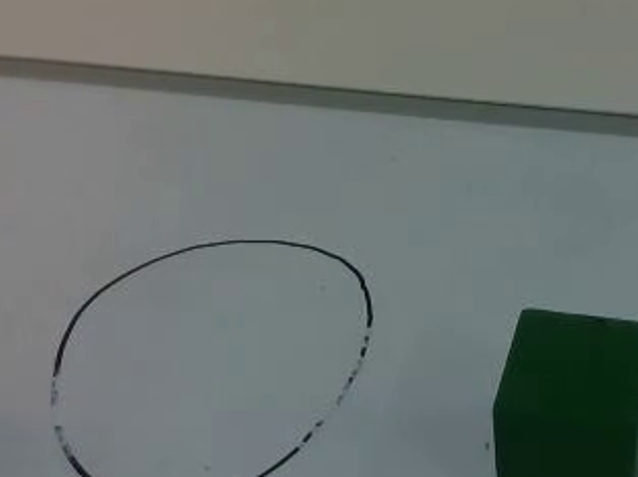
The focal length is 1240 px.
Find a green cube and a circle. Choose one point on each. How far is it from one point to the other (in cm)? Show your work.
Green cube: at (575, 406), depth ≈ 40.9 cm
Circle: at (215, 367), depth ≈ 49.9 cm
Offset across the image ≈ 14.0 cm
Depth offset = 49.9 - 40.9 = 9.0 cm
Distance = √(offset across the image² + depth offset²) = √(14.0² + 9.0²) = 16.6 cm
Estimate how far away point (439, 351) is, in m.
0.498
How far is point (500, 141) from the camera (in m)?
0.584
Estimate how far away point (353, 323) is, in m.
0.511
